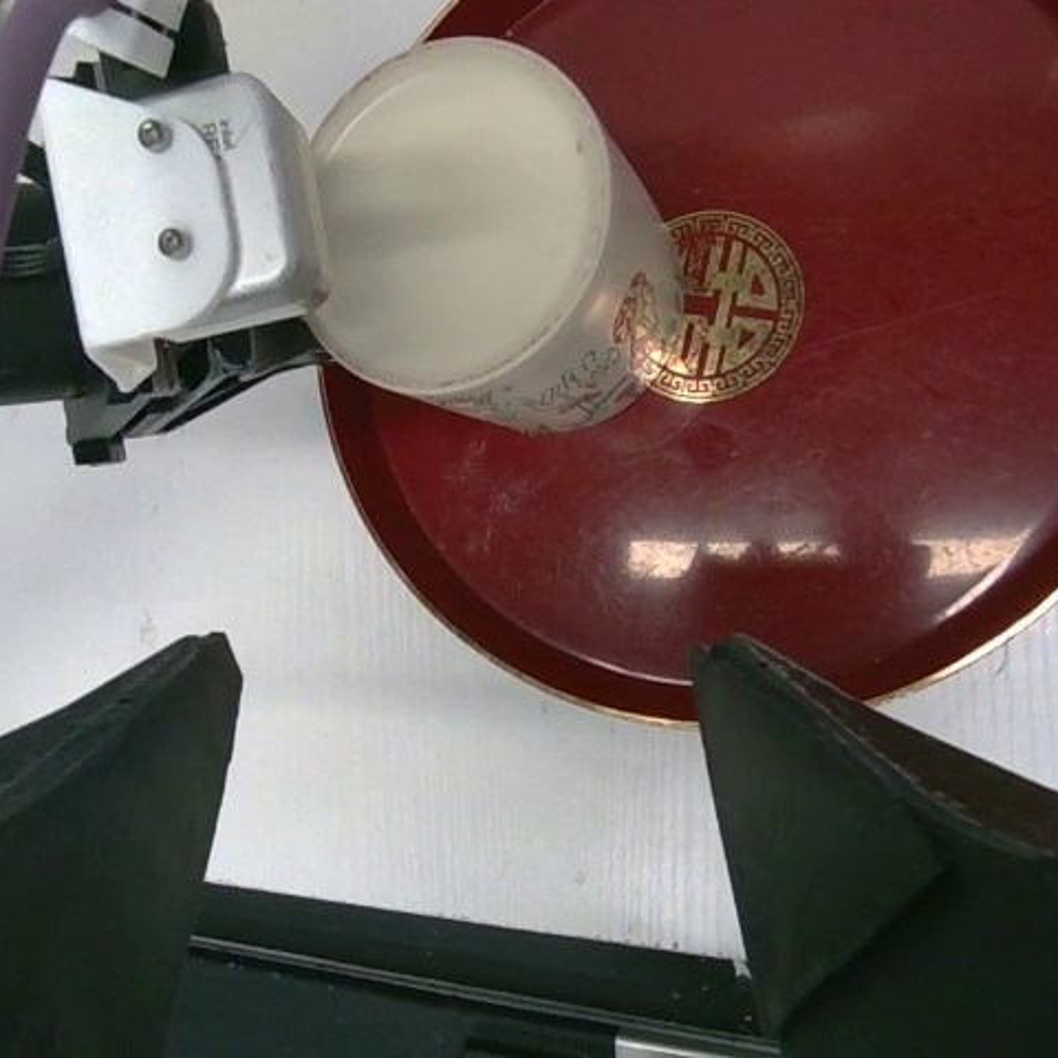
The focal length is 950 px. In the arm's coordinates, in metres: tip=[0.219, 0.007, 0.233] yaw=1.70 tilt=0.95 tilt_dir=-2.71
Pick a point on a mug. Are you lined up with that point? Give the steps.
Mug: pixel (499, 309)
Spot straight below the gripper: (685, 584)
Gap right in the picture ≈ -0.032 m
Gap up in the picture ≈ 0.081 m
Picture right, in the arm's axes = (cos(yaw), sin(yaw)) = (cos(1.70), sin(1.70)) = (-0.129, 0.992)
Picture up, in the arm's axes = (-sin(yaw), cos(yaw)) = (-0.992, -0.129)
Move = gap right · picture right + gap up · picture up = -0.032 · (-0.129, 0.992) + 0.081 · (-0.992, -0.129) = (-0.076, -0.042) m
Target = tip + move = (0.219, 0.007) + (-0.076, -0.042) = (0.143, -0.035) m
Length of the move = √((-0.076)² + (-0.042)²) = 0.087 m
Lined up (within 0.02 m)? 0.087 ≥ 0.02, so no
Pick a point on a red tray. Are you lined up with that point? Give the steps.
Red tray: pixel (926, 166)
Spot straight below the gripper: (685, 584)
Gap right in the picture ≈ 0.083 m
Gap up in the picture ≈ 0.142 m
Picture right, in the arm's axes = (cos(yaw), sin(yaw)) = (cos(1.70), sin(1.70)) = (-0.129, 0.992)
Picture up, in the arm's axes = (-sin(yaw), cos(yaw)) = (-0.992, -0.129)
Move = gap right · picture right + gap up · picture up = 0.083 · (-0.129, 0.992) + 0.142 · (-0.992, -0.129) = (-0.152, 0.064) m
Target = tip + move = (0.219, 0.007) + (-0.152, 0.064) = (0.067, 0.071) m
Length of the move = √((-0.152)² + 0.064²) = 0.165 m
Lined up (within 0.02 m)? 0.165 ≥ 0.02, so no
